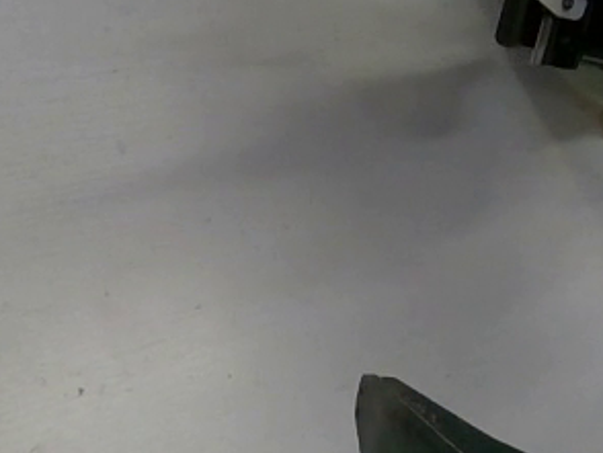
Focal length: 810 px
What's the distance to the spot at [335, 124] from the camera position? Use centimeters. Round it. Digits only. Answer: 44
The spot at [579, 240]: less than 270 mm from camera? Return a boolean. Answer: False
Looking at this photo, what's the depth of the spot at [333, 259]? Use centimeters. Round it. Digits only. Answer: 41
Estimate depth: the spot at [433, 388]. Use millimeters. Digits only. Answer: 409
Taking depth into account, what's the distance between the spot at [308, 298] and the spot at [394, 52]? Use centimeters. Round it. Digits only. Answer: 16
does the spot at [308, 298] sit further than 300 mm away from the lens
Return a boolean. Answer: True
